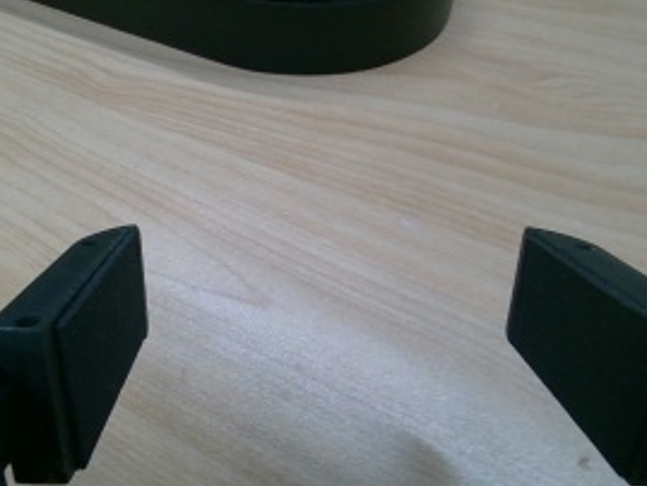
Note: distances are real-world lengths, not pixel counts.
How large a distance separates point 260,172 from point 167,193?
0.032 meters

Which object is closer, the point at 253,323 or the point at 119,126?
the point at 253,323

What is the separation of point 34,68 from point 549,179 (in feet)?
0.667

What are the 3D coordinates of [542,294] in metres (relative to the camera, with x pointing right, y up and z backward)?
(0.037, -0.009, -0.092)

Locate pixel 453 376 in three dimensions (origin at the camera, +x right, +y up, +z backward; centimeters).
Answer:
(3.2, -3.3, -13.4)

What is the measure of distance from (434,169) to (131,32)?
148 millimetres

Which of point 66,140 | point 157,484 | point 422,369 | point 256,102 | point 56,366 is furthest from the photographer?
point 256,102

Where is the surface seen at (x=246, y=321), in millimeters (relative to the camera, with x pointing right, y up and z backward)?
(-21, -21, -138)

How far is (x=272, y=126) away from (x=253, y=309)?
0.080 metres

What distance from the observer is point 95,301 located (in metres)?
0.073

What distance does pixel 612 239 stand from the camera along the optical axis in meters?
0.168

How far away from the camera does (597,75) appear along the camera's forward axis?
0.229 meters

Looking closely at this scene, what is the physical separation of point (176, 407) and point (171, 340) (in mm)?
18

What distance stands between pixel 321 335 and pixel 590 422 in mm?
70

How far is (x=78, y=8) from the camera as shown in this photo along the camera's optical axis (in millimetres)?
230

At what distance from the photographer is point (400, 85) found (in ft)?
0.703

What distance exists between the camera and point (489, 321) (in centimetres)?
14.4

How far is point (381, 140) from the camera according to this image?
0.191 meters

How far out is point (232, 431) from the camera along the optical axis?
0.120 m

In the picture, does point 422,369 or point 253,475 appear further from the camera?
point 422,369

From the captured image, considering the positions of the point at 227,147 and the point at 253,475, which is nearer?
the point at 253,475

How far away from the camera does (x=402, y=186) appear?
0.176 meters

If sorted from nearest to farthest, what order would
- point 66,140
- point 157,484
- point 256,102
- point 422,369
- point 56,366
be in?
1. point 56,366
2. point 157,484
3. point 422,369
4. point 66,140
5. point 256,102
